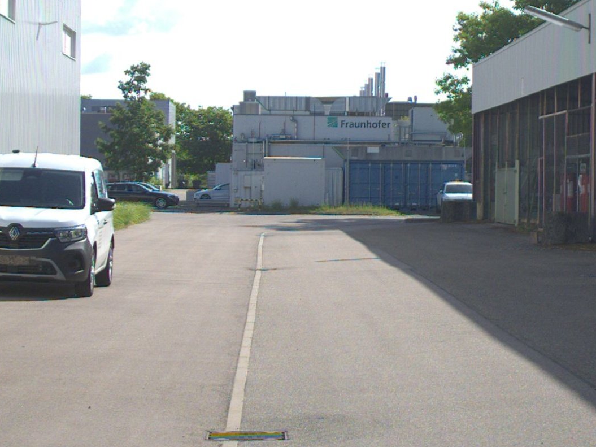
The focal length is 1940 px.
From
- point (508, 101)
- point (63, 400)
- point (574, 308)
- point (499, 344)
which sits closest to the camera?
point (63, 400)

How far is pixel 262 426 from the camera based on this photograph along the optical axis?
12.7 metres

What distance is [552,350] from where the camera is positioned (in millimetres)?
17140

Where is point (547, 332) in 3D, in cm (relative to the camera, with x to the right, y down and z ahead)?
(246, 107, 1912)

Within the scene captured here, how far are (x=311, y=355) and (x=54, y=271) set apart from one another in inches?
278

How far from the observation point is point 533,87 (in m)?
57.6

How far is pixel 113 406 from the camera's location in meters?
13.4

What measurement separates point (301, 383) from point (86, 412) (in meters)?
2.53

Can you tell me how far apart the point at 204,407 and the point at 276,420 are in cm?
74

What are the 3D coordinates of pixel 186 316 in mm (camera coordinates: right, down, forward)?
(-1262, 1042, 21859)

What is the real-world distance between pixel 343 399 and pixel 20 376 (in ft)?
8.89

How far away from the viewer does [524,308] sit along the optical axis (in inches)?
894

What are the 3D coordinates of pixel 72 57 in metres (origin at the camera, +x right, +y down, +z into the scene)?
(-7.24, -5.27, 61.95)

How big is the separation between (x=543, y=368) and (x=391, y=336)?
378 centimetres

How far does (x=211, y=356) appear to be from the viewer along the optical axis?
1731 cm

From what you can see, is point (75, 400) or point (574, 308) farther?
point (574, 308)

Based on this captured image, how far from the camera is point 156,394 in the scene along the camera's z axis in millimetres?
14269

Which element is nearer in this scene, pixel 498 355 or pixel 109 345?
pixel 498 355

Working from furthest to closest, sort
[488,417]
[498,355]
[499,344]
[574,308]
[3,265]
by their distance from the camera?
1. [3,265]
2. [574,308]
3. [499,344]
4. [498,355]
5. [488,417]

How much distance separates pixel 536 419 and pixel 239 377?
12.7ft

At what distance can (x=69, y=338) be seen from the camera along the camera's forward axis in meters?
18.4

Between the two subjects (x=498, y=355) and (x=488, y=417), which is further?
(x=498, y=355)

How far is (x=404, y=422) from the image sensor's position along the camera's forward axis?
12619 millimetres
